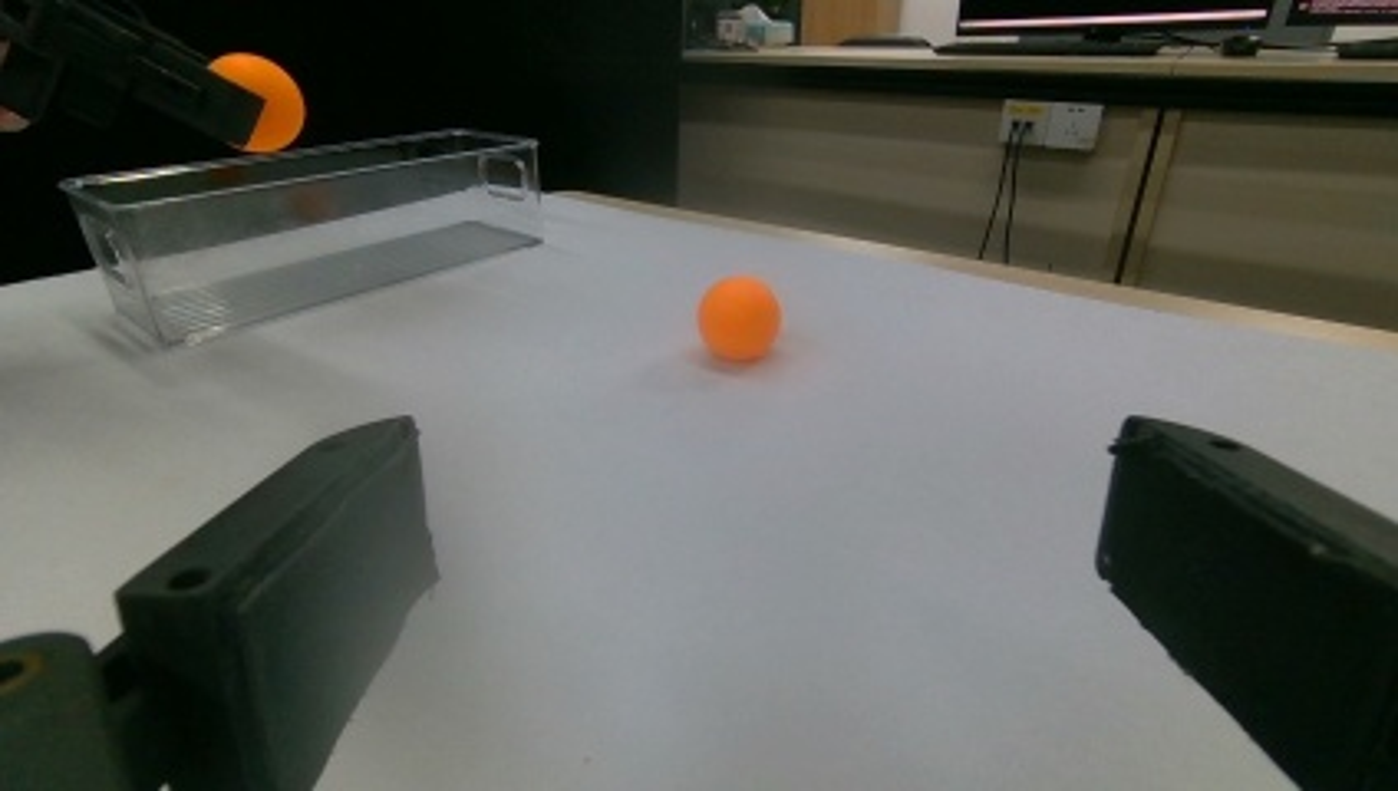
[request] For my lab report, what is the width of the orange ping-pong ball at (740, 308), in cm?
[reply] roughly 3.8 centimeters
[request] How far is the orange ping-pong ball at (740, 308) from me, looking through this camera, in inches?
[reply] 12.8 inches.
